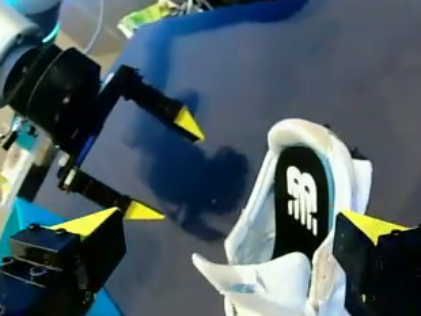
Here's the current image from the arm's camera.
**Question:** distance from camera to point (x=39, y=14) (centimeters)? Reply in plain English.
**Answer:** About 27.4 cm.

**Question:** distance camera the black insole seen at (x=300, y=202)
(in centimeters) Reply in plain English.
**Answer:** It's 24.1 cm away.

**Question:** how far is the black insole seen at (x=300, y=202) from point (x=177, y=188) in real life
(in centimeters) Reply in plain English.
**Answer:** 25.0 cm

